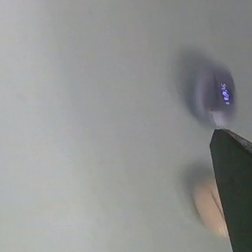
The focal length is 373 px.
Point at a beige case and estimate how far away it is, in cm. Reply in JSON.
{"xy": [209, 209], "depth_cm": 38.6}
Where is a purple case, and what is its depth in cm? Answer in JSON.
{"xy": [215, 93], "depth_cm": 38.4}
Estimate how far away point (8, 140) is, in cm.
35.1
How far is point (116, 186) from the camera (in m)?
0.367
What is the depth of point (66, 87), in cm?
37.4
